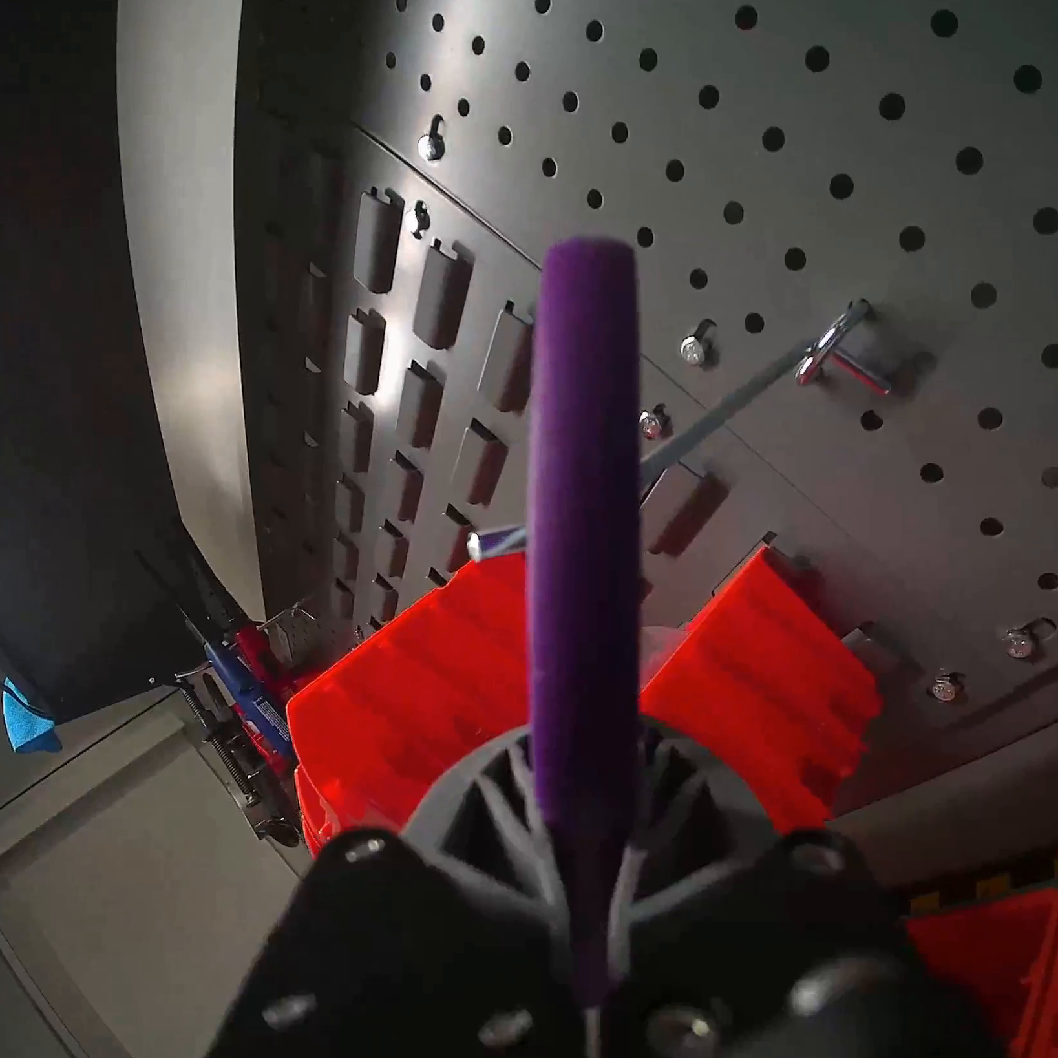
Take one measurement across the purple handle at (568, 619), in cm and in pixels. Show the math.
True size ≈ 1.4 cm
Edges: (528, 619), (638, 620)
Apparent size = √((638 − 528)² + (620 − 619)²) = 110 px
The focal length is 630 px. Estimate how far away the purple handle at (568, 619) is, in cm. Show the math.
Depth = focal length × true size ÷ apparent size = 630 × 1.4 ÷ 110 = 8.0 cm
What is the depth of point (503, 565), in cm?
33.3
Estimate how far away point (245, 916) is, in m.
2.03
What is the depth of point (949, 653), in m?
0.22
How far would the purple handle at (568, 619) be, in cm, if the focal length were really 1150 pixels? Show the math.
Depth = focal length × true size ÷ apparent size = 1150 × 1.4 ÷ 110 = 14.6 cm
